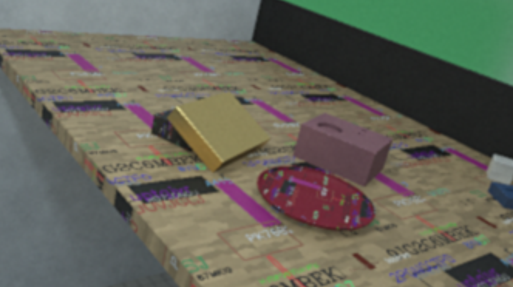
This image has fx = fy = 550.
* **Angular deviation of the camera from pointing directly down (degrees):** 68
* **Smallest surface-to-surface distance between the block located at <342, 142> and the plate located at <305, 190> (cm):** 3.9
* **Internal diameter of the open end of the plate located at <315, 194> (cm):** 15.7
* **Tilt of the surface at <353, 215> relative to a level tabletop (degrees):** 3
